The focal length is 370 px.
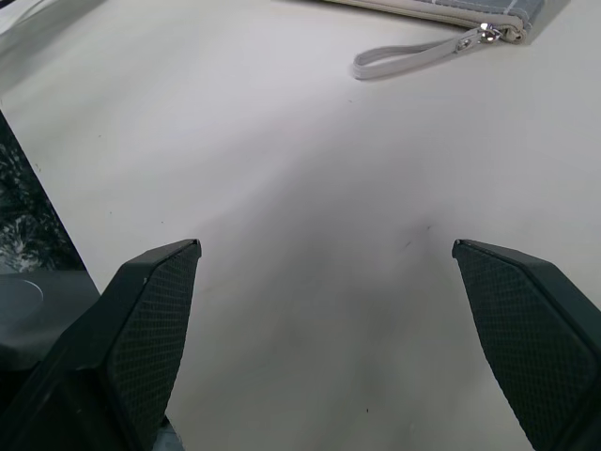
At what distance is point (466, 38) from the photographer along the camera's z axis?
0.177 m

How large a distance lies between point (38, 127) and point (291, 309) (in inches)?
8.92

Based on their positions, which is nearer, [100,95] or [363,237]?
[363,237]

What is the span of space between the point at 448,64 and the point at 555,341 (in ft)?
0.483

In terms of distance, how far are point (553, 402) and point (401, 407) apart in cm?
4.0

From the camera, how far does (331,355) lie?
0.112 meters

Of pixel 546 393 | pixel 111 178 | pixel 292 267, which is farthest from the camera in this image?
pixel 111 178

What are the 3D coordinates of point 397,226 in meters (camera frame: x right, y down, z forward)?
(0.037, 0.001, 0.134)

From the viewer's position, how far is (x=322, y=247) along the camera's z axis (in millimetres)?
137

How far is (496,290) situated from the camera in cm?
8.2

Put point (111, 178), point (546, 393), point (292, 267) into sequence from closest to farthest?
point (546, 393)
point (292, 267)
point (111, 178)

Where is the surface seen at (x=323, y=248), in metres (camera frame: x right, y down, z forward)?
(0.010, 0.009, 0.137)

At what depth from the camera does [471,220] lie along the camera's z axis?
126 millimetres

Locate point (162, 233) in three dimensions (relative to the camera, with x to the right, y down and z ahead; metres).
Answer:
(-0.057, 0.004, 0.159)

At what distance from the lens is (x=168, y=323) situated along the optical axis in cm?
7.8

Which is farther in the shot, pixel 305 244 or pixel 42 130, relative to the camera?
pixel 42 130

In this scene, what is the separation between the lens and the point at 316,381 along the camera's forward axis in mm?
107

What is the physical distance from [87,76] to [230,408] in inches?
10.51

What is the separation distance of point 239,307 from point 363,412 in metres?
0.052

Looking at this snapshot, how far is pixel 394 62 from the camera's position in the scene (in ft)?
0.597

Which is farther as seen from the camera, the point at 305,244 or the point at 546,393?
the point at 305,244

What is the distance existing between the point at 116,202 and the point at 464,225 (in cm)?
15.5

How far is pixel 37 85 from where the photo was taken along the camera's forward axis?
279 mm
